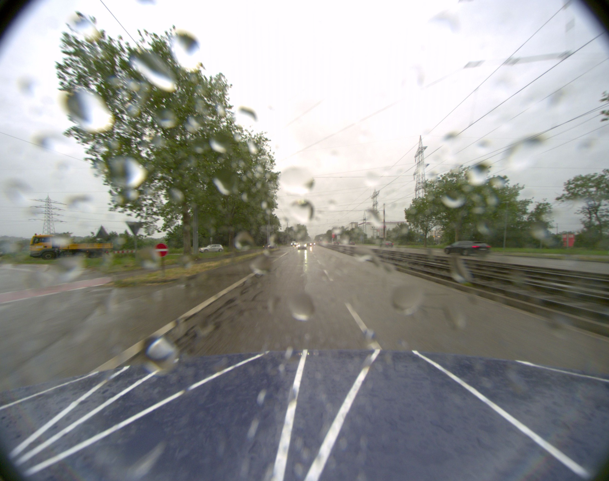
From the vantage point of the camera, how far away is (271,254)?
2756cm

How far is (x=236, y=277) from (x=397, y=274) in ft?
24.9

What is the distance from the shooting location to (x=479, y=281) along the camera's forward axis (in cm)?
853

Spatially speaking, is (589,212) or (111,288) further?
(589,212)

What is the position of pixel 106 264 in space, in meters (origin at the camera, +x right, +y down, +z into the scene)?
(-15.55, 1.68, 16.66)

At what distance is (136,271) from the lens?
43.2ft

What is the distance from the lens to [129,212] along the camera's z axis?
17.3 m

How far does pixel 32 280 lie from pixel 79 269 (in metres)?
4.44

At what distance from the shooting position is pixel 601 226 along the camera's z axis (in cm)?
3743

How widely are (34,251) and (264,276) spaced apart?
32.2 metres

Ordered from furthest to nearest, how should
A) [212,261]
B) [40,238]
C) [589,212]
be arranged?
[589,212] > [40,238] > [212,261]

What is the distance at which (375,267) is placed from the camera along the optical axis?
1267 centimetres

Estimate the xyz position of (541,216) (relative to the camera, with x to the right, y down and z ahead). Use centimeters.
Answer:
(4557, -503, 4133)

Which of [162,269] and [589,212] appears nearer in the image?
[162,269]

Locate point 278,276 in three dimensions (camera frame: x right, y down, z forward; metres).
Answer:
(-1.29, 1.60, 10.07)

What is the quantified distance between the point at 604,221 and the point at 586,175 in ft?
28.3

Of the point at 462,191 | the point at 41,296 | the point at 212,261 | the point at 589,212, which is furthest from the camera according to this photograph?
the point at 589,212

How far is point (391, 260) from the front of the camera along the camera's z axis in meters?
17.3

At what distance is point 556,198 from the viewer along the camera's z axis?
37.7m

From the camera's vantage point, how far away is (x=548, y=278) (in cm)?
883

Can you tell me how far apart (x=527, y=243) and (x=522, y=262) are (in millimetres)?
41695

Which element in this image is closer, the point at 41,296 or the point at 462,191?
the point at 41,296

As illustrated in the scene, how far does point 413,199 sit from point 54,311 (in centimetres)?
5114
